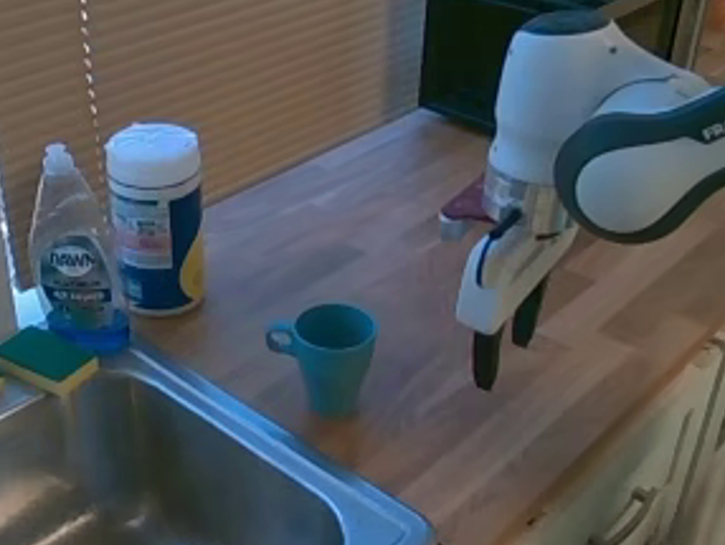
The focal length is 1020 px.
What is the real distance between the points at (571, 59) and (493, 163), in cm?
11.8
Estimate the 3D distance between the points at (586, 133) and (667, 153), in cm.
5.9
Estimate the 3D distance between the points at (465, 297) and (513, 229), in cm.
7.2
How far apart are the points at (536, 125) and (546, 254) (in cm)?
15.7
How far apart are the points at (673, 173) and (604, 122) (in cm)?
6.0
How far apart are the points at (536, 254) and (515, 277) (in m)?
0.04
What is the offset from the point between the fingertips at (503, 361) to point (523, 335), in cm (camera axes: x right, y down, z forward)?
2.6, -2.3, 2.1
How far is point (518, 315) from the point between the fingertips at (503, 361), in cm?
5.0
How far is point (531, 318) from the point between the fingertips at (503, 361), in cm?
5.1
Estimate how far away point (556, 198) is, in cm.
85.5
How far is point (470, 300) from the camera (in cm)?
86.9
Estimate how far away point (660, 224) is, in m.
0.73
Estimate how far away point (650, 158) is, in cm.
70.9
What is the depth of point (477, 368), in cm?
95.8
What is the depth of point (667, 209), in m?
0.72
